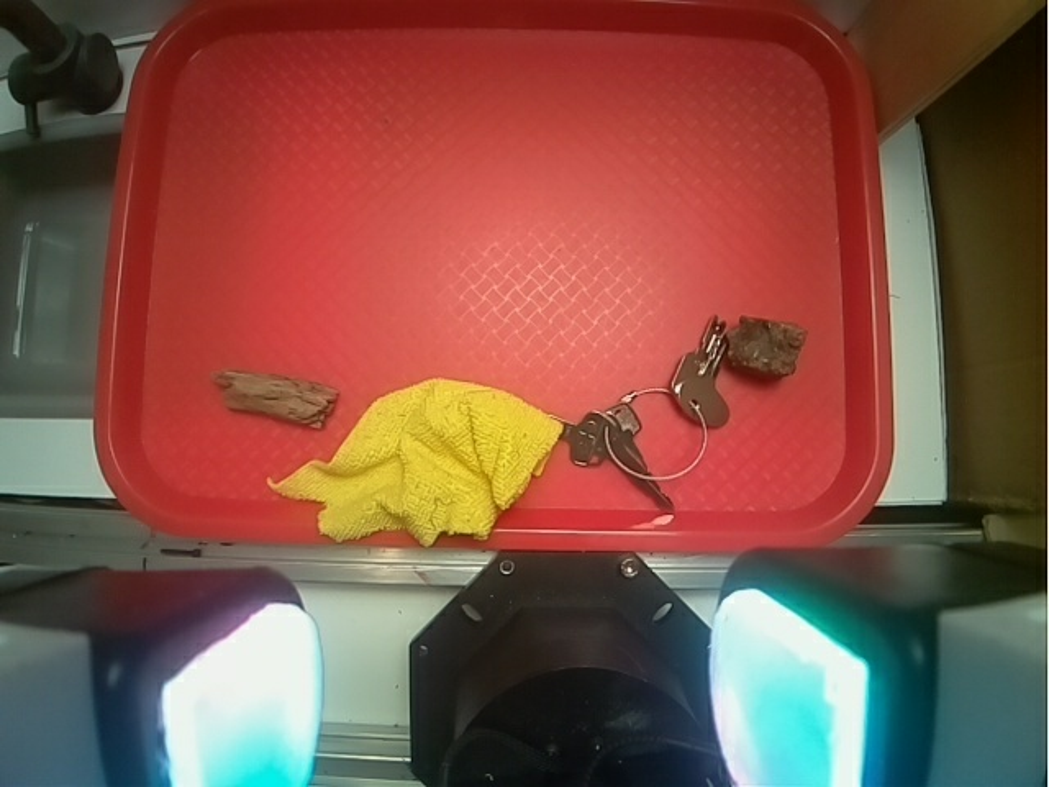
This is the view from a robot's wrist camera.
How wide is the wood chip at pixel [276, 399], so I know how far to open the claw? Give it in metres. 0.022m
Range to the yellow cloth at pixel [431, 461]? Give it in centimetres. 26.3cm
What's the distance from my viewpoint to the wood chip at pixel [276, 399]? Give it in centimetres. 28.1cm
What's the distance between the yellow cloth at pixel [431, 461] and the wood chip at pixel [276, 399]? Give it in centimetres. 9.1cm
